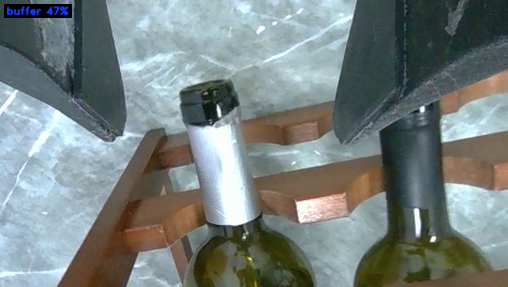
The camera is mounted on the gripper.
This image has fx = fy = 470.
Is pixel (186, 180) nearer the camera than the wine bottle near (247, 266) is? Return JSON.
{"result": false}
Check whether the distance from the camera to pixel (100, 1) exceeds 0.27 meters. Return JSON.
{"result": false}
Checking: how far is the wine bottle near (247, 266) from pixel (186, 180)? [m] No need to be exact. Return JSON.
{"result_m": 0.18}
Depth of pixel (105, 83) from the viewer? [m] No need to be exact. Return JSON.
{"result_m": 0.12}
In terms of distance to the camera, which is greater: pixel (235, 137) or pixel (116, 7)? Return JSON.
{"result": "pixel (116, 7)"}
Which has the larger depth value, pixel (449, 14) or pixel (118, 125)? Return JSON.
{"result": "pixel (118, 125)"}
